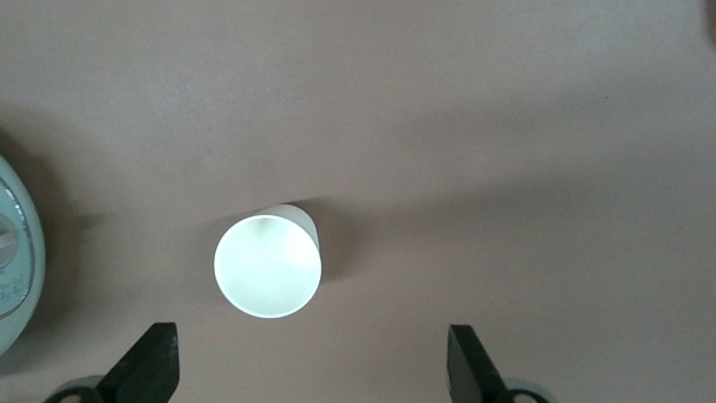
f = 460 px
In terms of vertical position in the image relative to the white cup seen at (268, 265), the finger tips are further down.
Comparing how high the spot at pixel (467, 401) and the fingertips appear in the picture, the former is lower.
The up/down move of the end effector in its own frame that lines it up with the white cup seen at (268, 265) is 3.8 centimetres down.
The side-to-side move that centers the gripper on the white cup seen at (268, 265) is 5.5 centimetres to the left.
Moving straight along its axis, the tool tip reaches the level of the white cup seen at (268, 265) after 24.0 centimetres.
